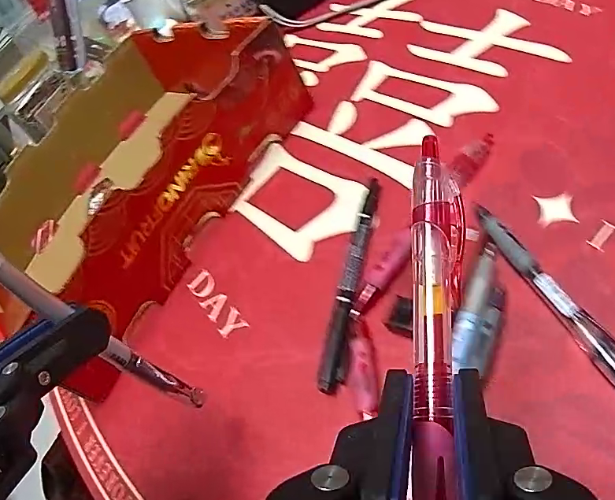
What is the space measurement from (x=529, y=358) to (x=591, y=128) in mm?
164

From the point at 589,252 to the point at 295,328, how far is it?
170 mm

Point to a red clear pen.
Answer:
(433, 272)

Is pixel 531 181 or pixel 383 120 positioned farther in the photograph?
pixel 383 120

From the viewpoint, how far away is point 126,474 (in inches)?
10.85

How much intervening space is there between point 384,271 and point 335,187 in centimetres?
8.9

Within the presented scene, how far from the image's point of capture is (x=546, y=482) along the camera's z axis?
6.6 centimetres

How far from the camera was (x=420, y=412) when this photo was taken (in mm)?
106

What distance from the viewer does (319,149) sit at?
36.2 centimetres

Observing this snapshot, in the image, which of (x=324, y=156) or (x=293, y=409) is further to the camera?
(x=324, y=156)

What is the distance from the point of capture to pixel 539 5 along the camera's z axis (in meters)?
0.367

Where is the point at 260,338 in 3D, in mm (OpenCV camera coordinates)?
(-29, 52, 287)

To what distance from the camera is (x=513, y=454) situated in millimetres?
79

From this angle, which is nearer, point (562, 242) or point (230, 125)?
point (562, 242)

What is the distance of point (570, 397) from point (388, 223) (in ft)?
0.491

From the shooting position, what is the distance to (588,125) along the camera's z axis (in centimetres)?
26.9

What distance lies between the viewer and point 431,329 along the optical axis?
0.122 metres

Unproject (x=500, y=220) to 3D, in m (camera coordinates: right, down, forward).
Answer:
(0.108, -0.017, 0.259)
